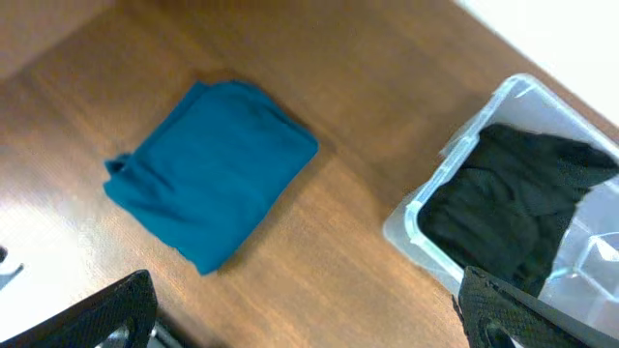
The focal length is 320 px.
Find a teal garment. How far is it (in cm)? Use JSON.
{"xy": [198, 184], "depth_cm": 40.3}
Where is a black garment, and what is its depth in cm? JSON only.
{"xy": [495, 217], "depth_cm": 39.1}
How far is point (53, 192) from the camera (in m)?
0.414
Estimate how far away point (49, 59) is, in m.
0.457
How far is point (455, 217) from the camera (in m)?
0.385
